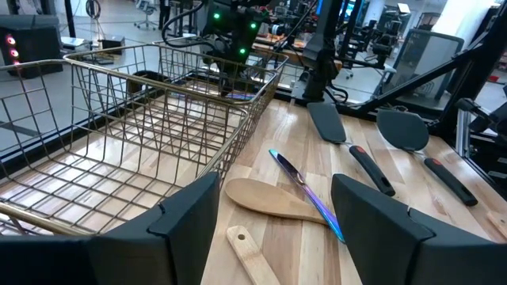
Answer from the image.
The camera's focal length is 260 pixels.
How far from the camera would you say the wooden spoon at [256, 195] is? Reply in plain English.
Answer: 35.9 cm.
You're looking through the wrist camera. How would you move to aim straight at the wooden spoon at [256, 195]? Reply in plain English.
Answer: You'd go 0.9 cm left and 13.2 cm down.
